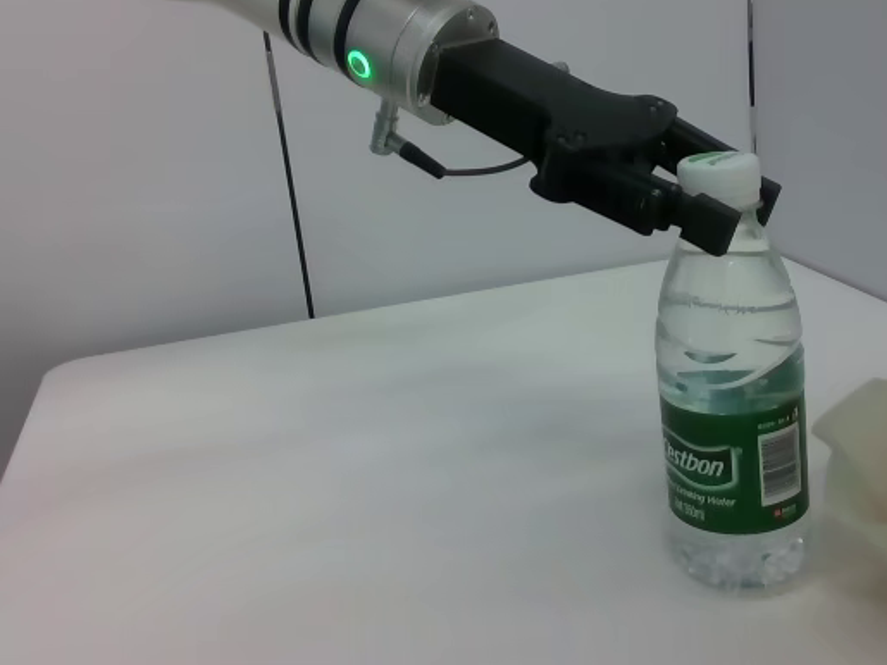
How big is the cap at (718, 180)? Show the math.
Physical span ≈ 3.1 cm
Edges: (679, 180), (760, 180)
Span in pixels = 760 − 679 = 81 px
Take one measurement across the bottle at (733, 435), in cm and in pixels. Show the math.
Physical span ≈ 18.4 cm
Edges: (720, 154), (741, 588)
Span in pixels = √((741 − 720)² + (588 − 154)²) = 435 px
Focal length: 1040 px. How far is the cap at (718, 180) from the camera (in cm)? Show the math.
Depth = focal length × physical span / span in pixels = 1040 × 3.1 / 81 = 39.8 cm
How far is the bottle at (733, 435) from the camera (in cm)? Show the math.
Depth = focal length × physical span / span in pixels = 1040 × 18.4 / 435 = 44.0 cm
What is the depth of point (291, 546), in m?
0.503
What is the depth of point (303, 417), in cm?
65.1
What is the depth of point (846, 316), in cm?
75.7
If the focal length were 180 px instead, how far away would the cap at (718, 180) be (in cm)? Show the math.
Depth = focal length × physical span / span in pixels = 180 × 3.1 / 81 = 6.9 cm
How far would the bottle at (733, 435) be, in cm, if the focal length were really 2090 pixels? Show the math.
Depth = focal length × physical span / span in pixels = 2090 × 18.4 / 435 = 88.4 cm
